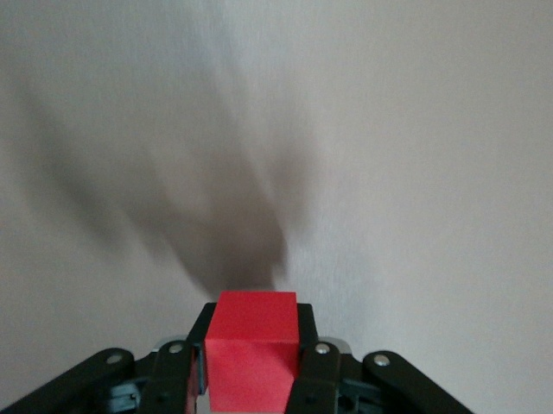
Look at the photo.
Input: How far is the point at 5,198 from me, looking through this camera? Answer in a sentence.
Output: It's 16.1 centimetres away.
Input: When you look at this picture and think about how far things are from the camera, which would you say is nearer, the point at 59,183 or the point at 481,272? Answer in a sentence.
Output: The point at 59,183 is closest.
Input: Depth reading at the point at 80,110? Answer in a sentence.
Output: It's 15.2 centimetres away.
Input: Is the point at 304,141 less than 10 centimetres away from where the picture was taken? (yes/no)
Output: no
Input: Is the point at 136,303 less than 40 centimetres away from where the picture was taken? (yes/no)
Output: yes
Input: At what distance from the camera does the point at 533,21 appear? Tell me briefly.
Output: Around 16.0 centimetres.
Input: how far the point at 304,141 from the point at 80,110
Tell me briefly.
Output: 10.5 centimetres or so.
